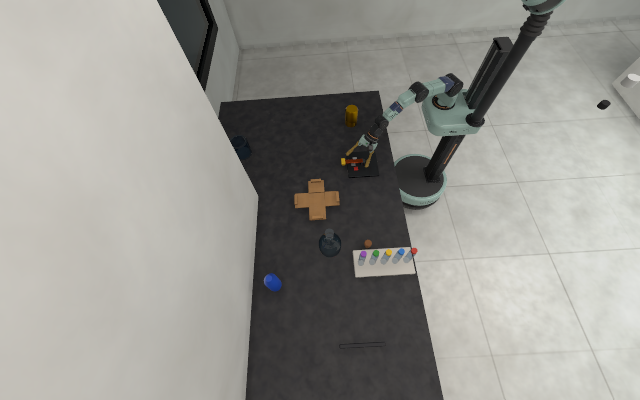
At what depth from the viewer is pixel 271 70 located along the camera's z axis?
3.018m

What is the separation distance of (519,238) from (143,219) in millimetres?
2350

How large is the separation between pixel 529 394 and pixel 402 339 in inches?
46.15

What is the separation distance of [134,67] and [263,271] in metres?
0.919

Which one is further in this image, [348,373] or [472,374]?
[472,374]

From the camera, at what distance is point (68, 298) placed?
0.361 m

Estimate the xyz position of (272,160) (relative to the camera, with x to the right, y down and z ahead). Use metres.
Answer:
(-0.261, -0.217, 1.517)

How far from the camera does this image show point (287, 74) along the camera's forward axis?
2.975m

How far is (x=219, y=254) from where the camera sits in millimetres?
866

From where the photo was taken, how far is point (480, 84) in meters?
1.308

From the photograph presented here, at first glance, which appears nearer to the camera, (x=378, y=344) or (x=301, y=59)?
(x=378, y=344)

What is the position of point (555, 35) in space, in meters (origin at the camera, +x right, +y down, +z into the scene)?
(2.610, -1.823, 3.056)

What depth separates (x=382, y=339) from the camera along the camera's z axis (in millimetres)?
1087

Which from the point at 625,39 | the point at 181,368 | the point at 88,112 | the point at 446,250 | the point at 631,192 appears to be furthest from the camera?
the point at 625,39

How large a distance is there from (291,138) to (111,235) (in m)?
1.226

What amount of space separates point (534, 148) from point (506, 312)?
4.781 feet

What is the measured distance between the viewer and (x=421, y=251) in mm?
2010

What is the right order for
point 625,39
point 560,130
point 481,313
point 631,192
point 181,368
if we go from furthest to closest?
point 625,39
point 560,130
point 631,192
point 481,313
point 181,368

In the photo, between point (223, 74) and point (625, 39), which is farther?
point (625, 39)

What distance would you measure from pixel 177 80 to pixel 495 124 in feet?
8.903

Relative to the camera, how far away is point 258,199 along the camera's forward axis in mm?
1408

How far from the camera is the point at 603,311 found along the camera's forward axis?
177.2 cm

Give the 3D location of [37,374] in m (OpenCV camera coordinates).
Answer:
(-0.326, 0.201, 0.318)
